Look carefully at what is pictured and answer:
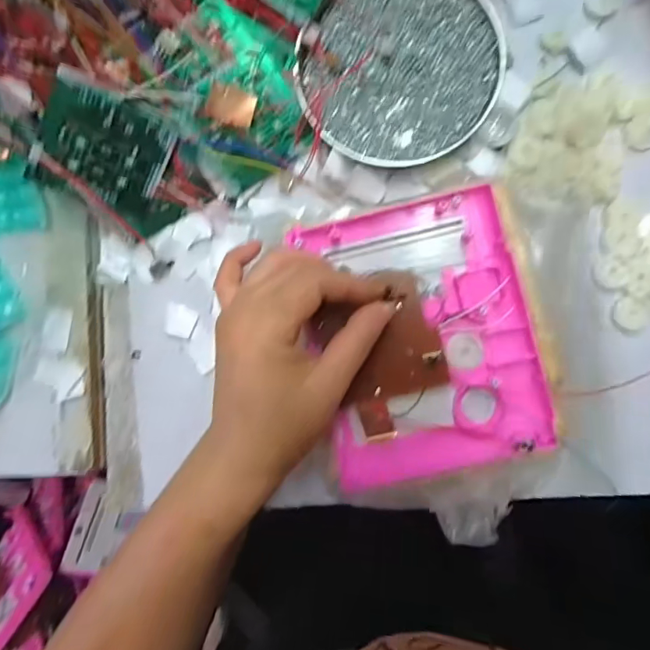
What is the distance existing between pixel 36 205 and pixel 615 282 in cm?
40.6

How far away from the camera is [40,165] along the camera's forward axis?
0.944ft

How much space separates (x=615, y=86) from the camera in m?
0.276

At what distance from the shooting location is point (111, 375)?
35.4 cm

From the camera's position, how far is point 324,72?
0.298 m

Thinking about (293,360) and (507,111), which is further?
(507,111)

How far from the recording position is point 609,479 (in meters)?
0.304

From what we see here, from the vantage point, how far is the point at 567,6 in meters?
0.279

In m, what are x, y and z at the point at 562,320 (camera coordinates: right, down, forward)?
(0.161, -0.004, 0.297)

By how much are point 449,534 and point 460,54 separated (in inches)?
12.25

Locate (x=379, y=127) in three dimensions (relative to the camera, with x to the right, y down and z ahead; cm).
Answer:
(3.9, -13.9, 30.3)

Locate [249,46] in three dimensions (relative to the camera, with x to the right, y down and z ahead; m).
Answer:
(-0.049, -0.183, 0.283)

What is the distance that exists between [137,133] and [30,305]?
0.149m

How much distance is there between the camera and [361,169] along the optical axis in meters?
0.297

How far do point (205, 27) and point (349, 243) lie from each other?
166 millimetres

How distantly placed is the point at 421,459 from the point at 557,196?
0.639 feet

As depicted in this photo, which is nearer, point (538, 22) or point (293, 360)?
point (293, 360)

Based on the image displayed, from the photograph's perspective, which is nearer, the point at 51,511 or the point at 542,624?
the point at 542,624

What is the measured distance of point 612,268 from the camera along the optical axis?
29.1 cm

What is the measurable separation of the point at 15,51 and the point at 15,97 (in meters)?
0.025

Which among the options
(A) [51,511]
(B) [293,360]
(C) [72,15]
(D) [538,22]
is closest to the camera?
(B) [293,360]

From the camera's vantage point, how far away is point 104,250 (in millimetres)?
340

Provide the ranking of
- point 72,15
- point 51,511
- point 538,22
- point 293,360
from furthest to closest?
1. point 51,511
2. point 538,22
3. point 72,15
4. point 293,360
